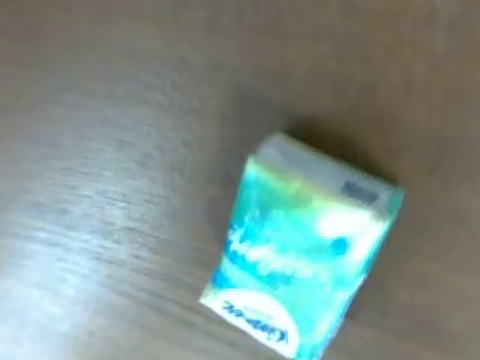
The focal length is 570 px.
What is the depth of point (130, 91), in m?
0.235
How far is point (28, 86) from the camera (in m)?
0.262
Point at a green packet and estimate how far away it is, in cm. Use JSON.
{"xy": [316, 210], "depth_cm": 18.3}
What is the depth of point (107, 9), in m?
0.226
